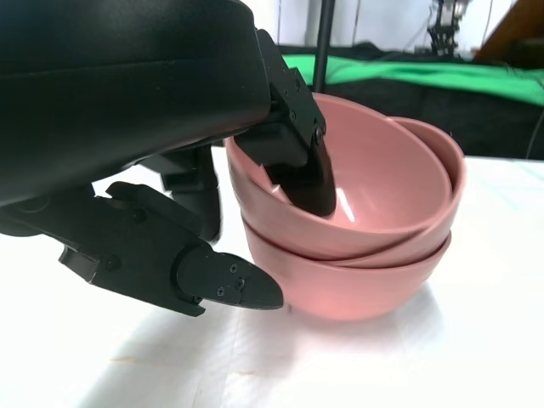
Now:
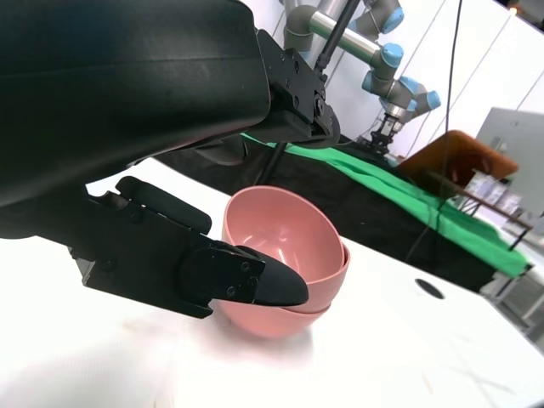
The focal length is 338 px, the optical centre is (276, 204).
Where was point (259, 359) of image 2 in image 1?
[350, 361]
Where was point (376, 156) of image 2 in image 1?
[443, 57]
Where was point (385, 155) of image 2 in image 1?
[454, 52]
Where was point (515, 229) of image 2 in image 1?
out of view
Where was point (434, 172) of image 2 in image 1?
[531, 39]
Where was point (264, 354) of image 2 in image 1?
[357, 349]
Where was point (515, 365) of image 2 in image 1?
out of view
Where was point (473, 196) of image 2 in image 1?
out of view
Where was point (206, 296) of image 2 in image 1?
on the gripper
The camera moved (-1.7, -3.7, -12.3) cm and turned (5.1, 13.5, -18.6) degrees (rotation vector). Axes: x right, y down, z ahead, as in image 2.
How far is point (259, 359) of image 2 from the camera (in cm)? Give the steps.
Same point in image 1: (350, 361)
Lens distortion: small
With the camera's turn undone = (350, 361) rotated by (-5.1, -13.5, 18.6) degrees = (211, 401)
Shift in x = 211 - 259 = -48 px
Pixels from centre = 211 - 276 = -65 px
Depth = (focal length · move right - pixels from centre · move ahead) / shift = (338 · (-1.7) - (-65) · (-12.3)) / (-48) = (-574.6 - 799.5) / (-48) = -1374.1 / (-48) = 28.6 cm
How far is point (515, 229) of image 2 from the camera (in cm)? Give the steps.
Same point in image 1: out of view, so can't triangulate
Depth ≈ 161.2 cm
